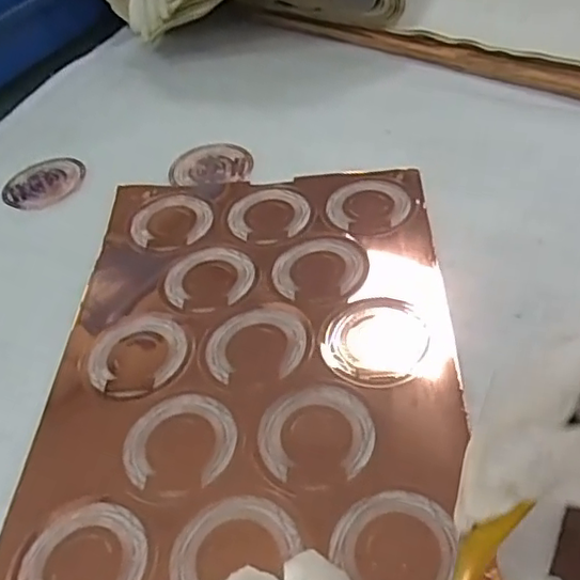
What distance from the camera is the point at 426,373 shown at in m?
0.325

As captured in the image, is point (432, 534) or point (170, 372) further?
point (170, 372)

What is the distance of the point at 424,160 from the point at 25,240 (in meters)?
0.274

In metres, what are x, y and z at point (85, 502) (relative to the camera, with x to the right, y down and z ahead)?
(-0.091, 0.095, 0.301)

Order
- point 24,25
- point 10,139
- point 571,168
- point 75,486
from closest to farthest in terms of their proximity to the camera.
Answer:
point 75,486 < point 571,168 < point 10,139 < point 24,25

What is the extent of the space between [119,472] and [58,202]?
23.3cm

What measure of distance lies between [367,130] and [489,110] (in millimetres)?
89

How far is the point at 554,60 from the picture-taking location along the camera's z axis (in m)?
0.488

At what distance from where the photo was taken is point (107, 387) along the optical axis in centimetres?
34.7

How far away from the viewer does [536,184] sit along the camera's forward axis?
16.20 inches

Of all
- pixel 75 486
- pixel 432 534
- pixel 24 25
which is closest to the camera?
pixel 432 534

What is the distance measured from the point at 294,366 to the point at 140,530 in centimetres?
10.5

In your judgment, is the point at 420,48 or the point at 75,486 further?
the point at 420,48

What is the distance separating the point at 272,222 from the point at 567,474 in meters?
0.277

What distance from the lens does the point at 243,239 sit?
418mm

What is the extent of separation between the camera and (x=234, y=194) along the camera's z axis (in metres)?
0.447

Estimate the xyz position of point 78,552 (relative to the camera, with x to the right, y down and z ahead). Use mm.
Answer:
(-89, 111, 286)

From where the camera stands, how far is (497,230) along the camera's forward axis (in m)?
0.394

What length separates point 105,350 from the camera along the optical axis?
36.3 centimetres

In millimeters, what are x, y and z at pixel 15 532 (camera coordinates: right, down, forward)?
(-119, 105, 295)

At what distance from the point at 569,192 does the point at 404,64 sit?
20.2 cm

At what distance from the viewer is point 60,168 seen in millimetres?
497

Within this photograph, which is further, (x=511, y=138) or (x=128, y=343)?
(x=511, y=138)
